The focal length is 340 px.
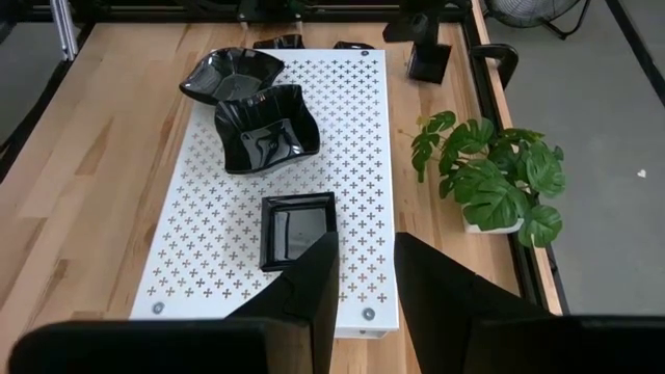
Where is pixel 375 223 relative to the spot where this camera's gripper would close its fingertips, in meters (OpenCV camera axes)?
(0.022, 0.014, 0.194)

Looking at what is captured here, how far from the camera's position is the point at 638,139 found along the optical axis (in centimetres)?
153.3

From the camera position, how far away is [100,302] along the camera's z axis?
1.334 ft

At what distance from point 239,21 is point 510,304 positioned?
704 millimetres

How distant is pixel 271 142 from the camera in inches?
13.68

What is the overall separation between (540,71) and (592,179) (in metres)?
0.66

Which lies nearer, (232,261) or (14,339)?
(232,261)

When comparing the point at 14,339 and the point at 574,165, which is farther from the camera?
the point at 574,165

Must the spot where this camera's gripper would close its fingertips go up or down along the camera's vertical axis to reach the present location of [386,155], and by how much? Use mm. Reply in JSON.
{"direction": "up", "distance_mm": 51}

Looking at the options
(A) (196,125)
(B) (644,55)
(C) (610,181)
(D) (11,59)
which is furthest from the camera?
(B) (644,55)

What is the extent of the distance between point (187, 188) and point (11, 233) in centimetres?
32.9

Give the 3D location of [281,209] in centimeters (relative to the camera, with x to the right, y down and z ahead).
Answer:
(-5.0, 1.9, 29.0)

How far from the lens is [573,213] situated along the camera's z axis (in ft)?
4.45

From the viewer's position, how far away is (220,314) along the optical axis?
0.27 meters

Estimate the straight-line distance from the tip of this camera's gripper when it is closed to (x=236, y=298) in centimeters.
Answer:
20.4

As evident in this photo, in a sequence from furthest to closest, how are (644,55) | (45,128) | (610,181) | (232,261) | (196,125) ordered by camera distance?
(644,55) > (610,181) > (45,128) > (196,125) > (232,261)

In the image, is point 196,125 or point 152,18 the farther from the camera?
point 152,18

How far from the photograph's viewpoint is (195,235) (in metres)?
0.30

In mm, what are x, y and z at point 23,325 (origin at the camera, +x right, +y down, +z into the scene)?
(-374, 164, 396)

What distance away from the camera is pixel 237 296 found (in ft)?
0.90

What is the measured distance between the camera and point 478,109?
0.54m

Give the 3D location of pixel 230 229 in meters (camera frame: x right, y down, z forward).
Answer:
(-0.099, 0.038, 0.304)

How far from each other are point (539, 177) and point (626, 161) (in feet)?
5.16

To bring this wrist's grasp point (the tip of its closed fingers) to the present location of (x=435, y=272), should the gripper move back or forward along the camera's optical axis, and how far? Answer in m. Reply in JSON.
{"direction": "back", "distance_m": 0.035}

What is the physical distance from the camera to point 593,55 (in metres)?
1.81

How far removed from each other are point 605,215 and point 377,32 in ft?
4.26

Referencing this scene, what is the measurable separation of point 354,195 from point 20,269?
17.69 inches
